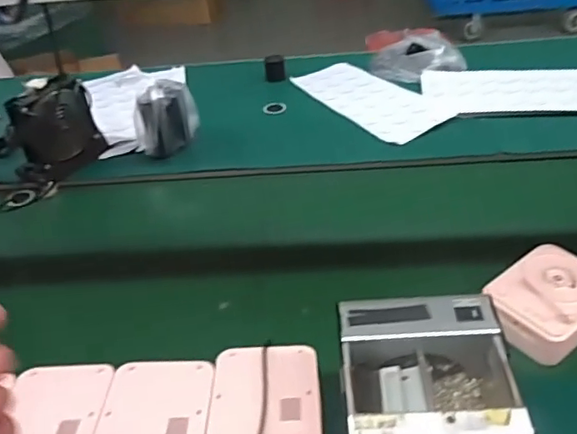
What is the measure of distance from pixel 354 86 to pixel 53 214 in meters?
0.600

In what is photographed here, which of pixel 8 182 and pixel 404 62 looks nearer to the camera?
pixel 8 182

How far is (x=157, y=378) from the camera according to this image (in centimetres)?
54.3

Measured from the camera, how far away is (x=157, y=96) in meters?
0.885

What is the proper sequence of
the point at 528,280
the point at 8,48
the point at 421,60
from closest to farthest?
the point at 528,280 < the point at 421,60 < the point at 8,48

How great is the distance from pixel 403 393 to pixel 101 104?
87.6cm

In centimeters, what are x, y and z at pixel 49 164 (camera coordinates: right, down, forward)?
(-38.9, -8.5, 91.7)

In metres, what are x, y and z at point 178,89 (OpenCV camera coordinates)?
(-0.178, -0.205, 0.905)

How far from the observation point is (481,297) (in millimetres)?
452

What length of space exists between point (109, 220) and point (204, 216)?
0.166m

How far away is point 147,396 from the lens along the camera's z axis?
525mm

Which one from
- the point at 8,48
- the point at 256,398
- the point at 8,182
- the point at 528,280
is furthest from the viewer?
the point at 8,48

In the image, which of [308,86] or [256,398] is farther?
[308,86]

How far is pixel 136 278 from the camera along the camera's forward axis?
0.618 meters

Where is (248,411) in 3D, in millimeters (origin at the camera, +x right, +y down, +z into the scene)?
(-35, 170, 494)

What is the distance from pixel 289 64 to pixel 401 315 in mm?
796

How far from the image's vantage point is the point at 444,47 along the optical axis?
1.100 m

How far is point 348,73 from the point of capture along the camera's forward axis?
3.723 ft

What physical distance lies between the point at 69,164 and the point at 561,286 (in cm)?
74.9

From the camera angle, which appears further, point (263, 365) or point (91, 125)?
point (91, 125)

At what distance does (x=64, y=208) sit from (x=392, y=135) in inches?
22.39

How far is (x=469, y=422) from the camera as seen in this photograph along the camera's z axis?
1.244ft

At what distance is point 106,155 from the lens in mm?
955
